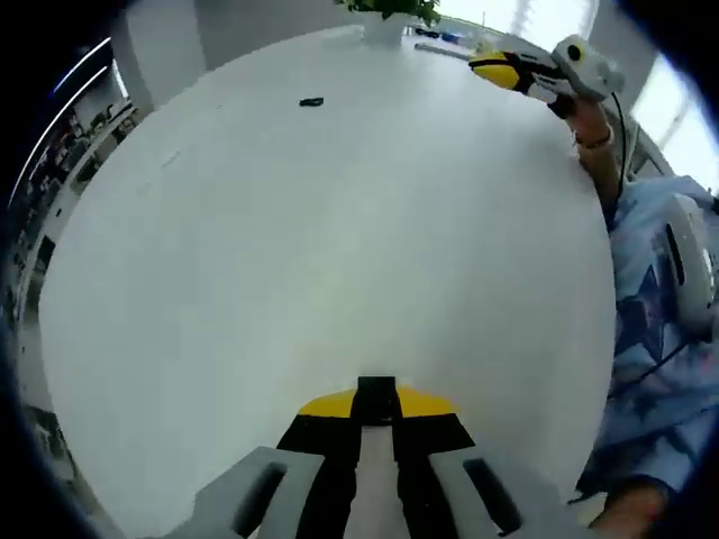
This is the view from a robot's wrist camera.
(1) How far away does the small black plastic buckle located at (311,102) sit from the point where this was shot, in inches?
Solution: about 9.5in
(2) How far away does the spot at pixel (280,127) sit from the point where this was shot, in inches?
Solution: about 8.5in
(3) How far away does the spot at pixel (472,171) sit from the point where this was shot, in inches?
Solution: about 7.4in
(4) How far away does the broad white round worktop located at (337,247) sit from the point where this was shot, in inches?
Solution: about 6.1in
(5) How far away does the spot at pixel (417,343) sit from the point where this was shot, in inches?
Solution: about 5.2in
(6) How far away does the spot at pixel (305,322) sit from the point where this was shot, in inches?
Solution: about 5.3in
